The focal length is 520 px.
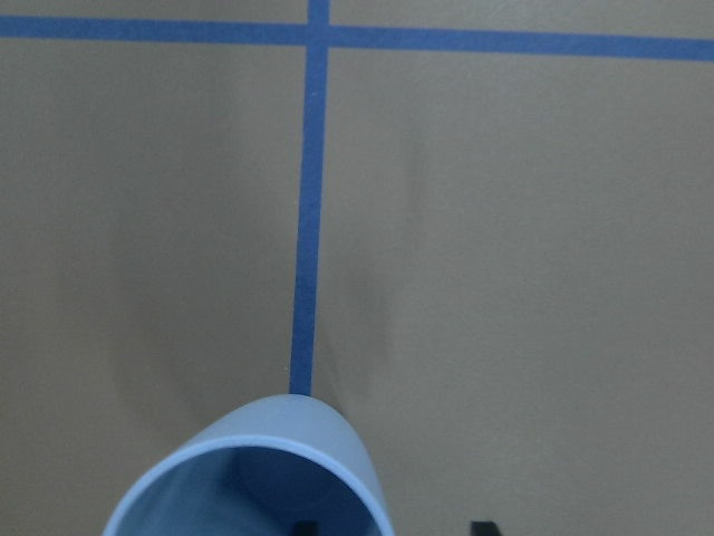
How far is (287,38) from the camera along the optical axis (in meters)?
0.238

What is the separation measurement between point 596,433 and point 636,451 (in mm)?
21

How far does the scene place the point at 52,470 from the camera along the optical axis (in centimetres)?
23.7

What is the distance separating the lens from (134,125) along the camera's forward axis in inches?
9.35

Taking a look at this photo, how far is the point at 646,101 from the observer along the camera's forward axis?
0.784ft

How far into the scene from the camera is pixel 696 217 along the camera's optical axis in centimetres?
23.9

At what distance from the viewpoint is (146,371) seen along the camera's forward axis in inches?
9.34

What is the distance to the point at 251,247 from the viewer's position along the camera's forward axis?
0.780 ft

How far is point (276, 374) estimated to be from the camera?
9.36 inches

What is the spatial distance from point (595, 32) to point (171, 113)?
0.198m

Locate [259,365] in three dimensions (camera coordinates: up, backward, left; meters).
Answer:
(-0.043, -0.238, 0.045)

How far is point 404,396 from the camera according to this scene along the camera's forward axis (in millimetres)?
238

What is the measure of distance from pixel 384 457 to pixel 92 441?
13.4 centimetres

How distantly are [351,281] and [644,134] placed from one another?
15.1 cm

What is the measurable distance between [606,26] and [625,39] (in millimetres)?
11

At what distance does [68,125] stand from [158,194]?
0.172 ft

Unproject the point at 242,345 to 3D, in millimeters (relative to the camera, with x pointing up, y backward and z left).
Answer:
(-34, -238, 53)

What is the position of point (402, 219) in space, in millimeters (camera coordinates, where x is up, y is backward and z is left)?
(24, -239, -21)
